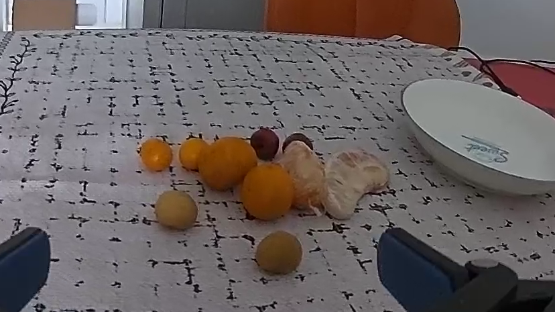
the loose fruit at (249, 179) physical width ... 0.038 m
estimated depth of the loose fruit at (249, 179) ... 0.337 m
